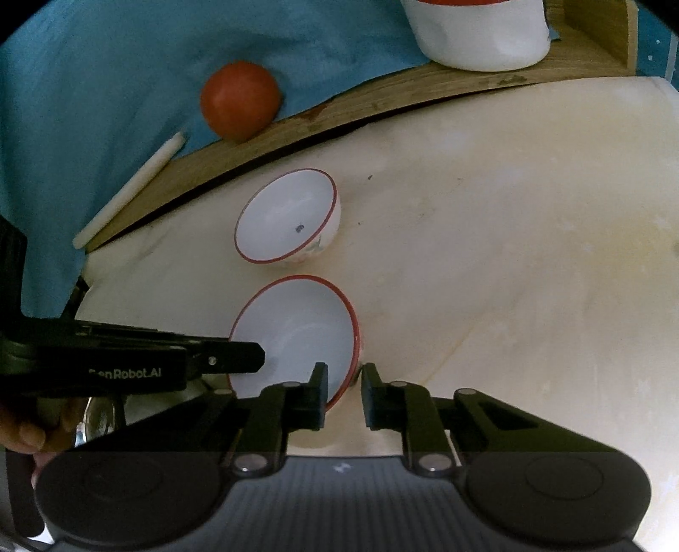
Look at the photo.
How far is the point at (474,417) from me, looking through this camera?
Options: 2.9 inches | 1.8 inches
2.9 inches
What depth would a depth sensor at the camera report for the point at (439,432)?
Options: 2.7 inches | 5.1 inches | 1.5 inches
2.7 inches
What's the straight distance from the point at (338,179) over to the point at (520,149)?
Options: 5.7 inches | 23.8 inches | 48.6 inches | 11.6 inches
5.7 inches
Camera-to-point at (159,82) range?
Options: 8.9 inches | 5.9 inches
8.9 inches
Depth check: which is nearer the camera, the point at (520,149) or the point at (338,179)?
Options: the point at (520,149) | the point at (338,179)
the point at (520,149)
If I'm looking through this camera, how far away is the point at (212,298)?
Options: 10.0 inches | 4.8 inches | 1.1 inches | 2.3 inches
10.0 inches
